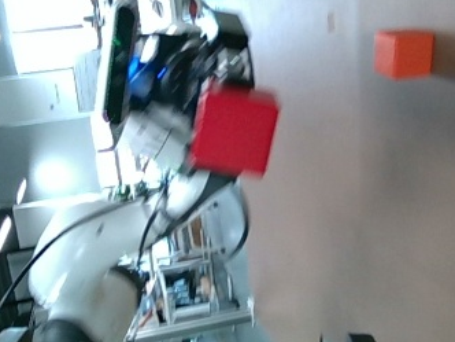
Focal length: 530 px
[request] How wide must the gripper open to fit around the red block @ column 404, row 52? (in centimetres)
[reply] 6.6 cm.
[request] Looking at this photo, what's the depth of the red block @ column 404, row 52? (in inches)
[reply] 23.5 in.
